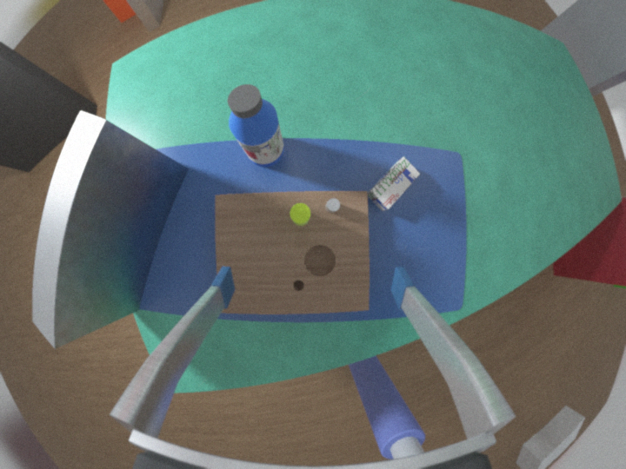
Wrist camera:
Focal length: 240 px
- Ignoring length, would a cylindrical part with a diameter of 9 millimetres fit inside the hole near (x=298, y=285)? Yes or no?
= Yes.
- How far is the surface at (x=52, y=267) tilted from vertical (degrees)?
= 90
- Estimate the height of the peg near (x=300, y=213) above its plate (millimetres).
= 58
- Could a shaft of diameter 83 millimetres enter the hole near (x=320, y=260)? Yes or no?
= No.
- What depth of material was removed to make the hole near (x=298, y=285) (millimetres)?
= 19
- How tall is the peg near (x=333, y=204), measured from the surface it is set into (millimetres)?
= 22
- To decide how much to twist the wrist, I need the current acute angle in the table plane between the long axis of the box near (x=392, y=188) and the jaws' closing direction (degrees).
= 46
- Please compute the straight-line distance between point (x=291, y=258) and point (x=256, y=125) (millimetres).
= 163
